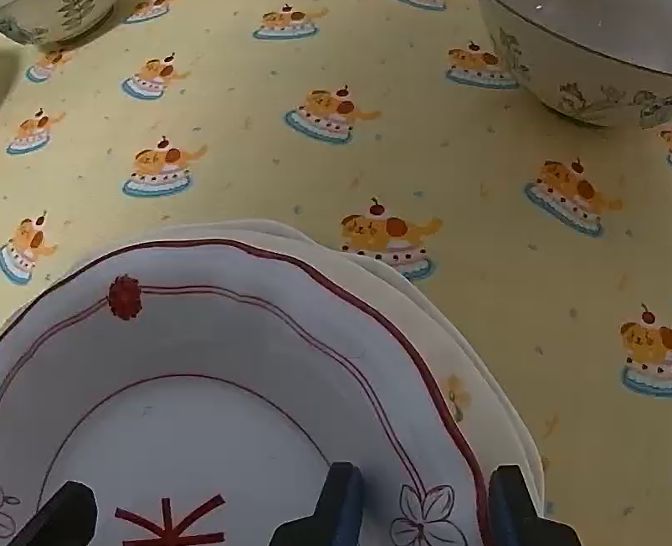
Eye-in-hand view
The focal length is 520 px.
Find the depth of the spot at (188, 282).
=> ~14.2 cm
If I'm looking through this camera, how far away is the spot at (300, 259)?
=> ~13.9 cm
I'd like the distance from the camera to the spot at (123, 237).
=> ~22.0 cm
What's the distance to the spot at (74, 335) from the camera position?
=> ~14.6 cm
How far is the spot at (604, 414) from where the picture was taken?
=> ~15.8 cm
what depth is the spot at (639, 38) at
=> ~20.3 cm
Work out how far the spot at (197, 377) is from the camera's viewpoint.
=> ~15.0 cm
